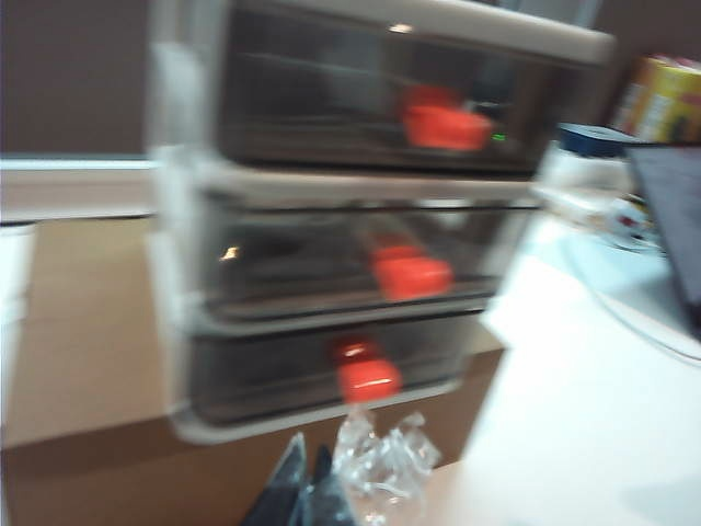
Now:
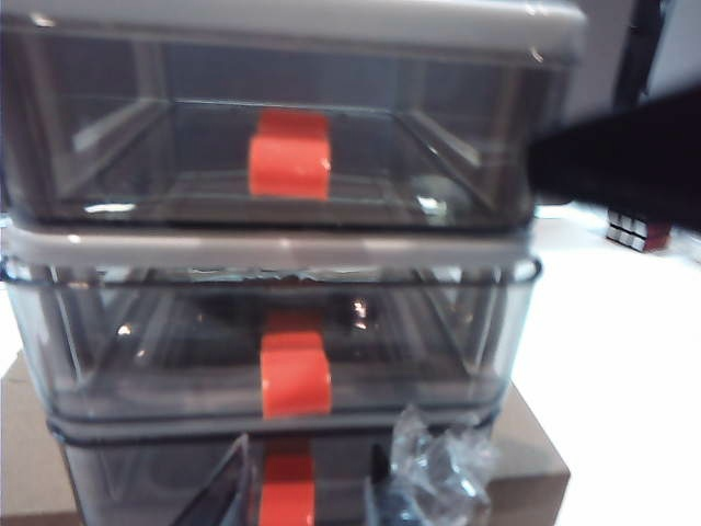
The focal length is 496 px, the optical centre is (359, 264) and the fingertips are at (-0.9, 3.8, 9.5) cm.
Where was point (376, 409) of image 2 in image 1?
[426, 304]
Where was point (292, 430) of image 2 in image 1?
[380, 318]
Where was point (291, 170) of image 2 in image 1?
[446, 129]
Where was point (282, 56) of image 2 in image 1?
[430, 47]
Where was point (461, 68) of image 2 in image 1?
[525, 63]
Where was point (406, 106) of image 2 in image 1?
[479, 85]
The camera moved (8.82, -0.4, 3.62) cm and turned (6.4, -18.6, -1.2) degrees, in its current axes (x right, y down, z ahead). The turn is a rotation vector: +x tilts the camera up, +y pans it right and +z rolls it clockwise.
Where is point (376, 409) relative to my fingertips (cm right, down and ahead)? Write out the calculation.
In image 1: (426, 304)
Lens distortion: small
Corrected for the turn = (426, 304) rotated by (-6.4, 18.6, 1.2) degrees = (605, 372)
Parallax in x = 605 - 376 = 229 px
Pixels from centre = 605 - 359 = 246 px
Depth = (focal length * move right - pixels from centre * move ahead) / parallax = (496 * 8.82 - 246 * 3.62) / 229 = (4374.72 - 890.52) / 229 = 3484.2 / 229 = 15.2 cm
Right of the camera = (x - centre x) * depth / focal length = (376 - 359) * 15.2 / 496 = 0.5 cm
Down from the camera = (y - centre y) * depth / focal length = (409 - 264) * 15.2 / 496 = 4.4 cm
From the fingertips = (right, down, depth) - fingertips = (0.5, 4.4, 15.2) - (-0.9, 3.8, 9.5) = (1.4, 0.6, 5.7) cm
Would closing now pinch that exact spot? no
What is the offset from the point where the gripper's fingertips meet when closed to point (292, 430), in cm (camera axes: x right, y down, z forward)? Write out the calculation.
In image 1: (380, 318)
Lens distortion: small
Corrected for the turn = (380, 318) rotated by (-6.4, 18.6, 1.2) degrees = (550, 384)
Parallax in x = 550 - 292 = 258 px
Pixels from centre = 550 - 359 = 191 px
Depth = (focal length * move right - pixels from centre * move ahead) / parallax = (496 * 8.82 - 191 * 3.62) / 258 = (4374.72 - 691.42) / 258 = 3683.3 / 258 = 14.3 cm
Right of the camera = (x - centre x) * depth / focal length = (292 - 359) * 14.3 / 496 = -1.9 cm
Down from the camera = (y - centre y) * depth / focal length = (430 - 264) * 14.3 / 496 = 4.8 cm
From the fingertips = (right, down, depth) - fingertips = (-1.9, 4.8, 14.3) - (-0.9, 3.8, 9.5) = (-1.0, 1.0, 4.8) cm
Would closing now pinch that exact spot? no
